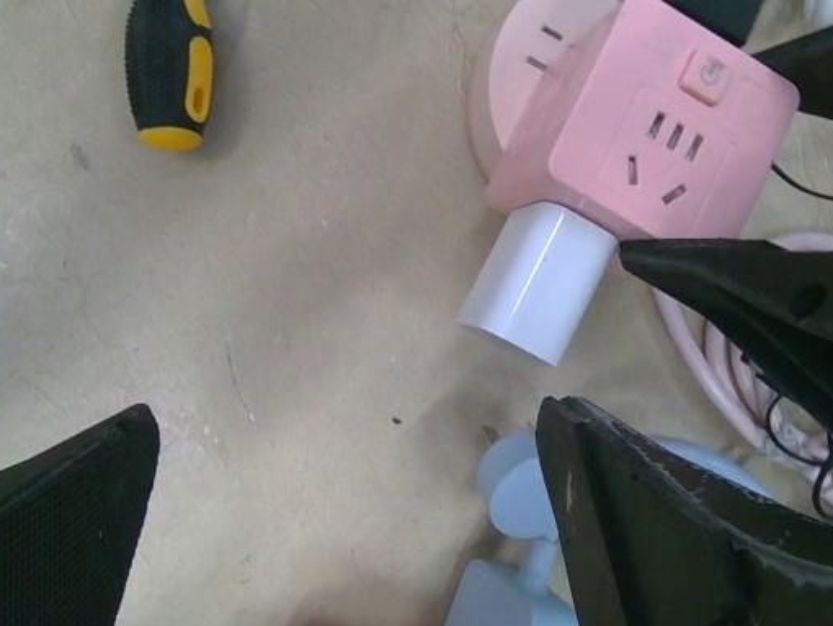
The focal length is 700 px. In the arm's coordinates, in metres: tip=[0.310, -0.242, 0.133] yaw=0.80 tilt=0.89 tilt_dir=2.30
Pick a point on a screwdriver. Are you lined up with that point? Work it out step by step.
Screwdriver: pixel (169, 22)
Where the gripper would land if lowered straight down: (343, 373)
Offset right in the picture ≈ -0.059 m
Offset up in the picture ≈ 0.117 m
Picture right, in the arm's axes = (cos(yaw), sin(yaw)) = (cos(0.80), sin(0.80)) = (0.697, 0.717)
Picture up, in the arm's axes = (-sin(yaw), cos(yaw)) = (-0.717, 0.697)
Move = offset right × picture right + offset up × picture up = -0.059 × (0.697, 0.717) + 0.117 × (-0.717, 0.697) = (-0.125, 0.039) m
New position = tip + move = (0.310, -0.242) + (-0.125, 0.039) = (0.185, -0.203) m
Distance to move = √((-0.125)² + 0.039²) = 0.131 m
Lined up (within 0.02 m)? 0.131 ≥ 0.02, so no
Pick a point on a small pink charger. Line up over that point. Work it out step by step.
Small pink charger: pixel (629, 116)
Where the gripper would land if lowered straight down: (343, 373)
Offset right in the picture ≈ 0.075 m
Offset up in the picture ≈ 0.075 m
Picture right, in the arm's axes = (cos(yaw), sin(yaw)) = (cos(0.80), sin(0.80)) = (0.697, 0.717)
Picture up, in the arm's axes = (-sin(yaw), cos(yaw)) = (-0.717, 0.697)
Move = offset right × picture right + offset up × picture up = 0.075 × (0.697, 0.717) + 0.075 × (-0.717, 0.697) = (-0.002, 0.106) m
New position = tip + move = (0.310, -0.242) + (-0.002, 0.106) = (0.308, -0.136) m
Distance to move = √((-0.002)² + 0.106²) = 0.106 m
Already lined up (within 0.02 m)? 0.106 ≥ 0.02, so no
